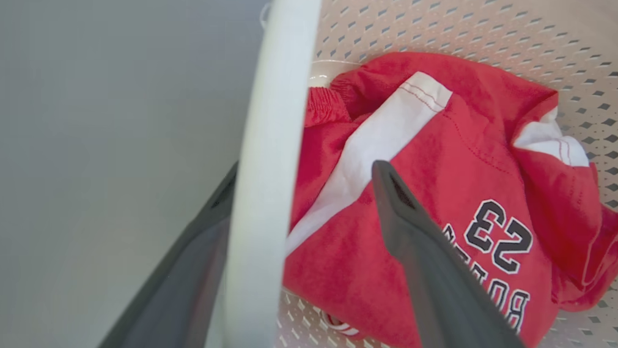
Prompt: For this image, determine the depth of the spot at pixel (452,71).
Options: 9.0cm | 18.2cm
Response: 18.2cm

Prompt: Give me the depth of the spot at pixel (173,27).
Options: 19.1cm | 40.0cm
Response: 19.1cm

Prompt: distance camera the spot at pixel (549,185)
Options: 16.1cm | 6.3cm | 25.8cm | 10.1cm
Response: 16.1cm

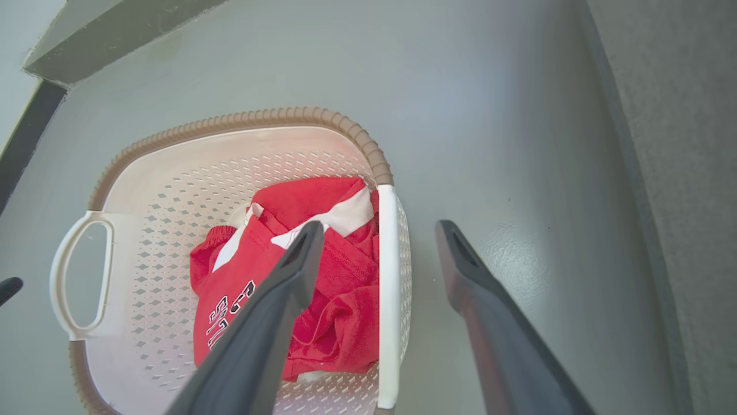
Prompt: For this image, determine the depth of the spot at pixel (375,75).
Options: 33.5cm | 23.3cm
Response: 33.5cm

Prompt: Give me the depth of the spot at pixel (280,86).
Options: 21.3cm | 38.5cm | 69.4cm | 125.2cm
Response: 38.5cm

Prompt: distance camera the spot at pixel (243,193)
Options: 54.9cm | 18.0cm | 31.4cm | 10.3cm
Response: 31.4cm

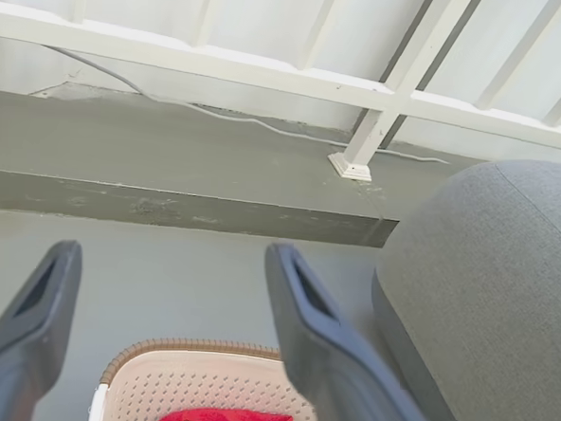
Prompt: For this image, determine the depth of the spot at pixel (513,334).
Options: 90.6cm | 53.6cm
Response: 53.6cm

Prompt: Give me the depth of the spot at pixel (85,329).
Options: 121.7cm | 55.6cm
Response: 55.6cm

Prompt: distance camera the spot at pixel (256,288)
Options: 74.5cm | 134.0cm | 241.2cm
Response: 74.5cm

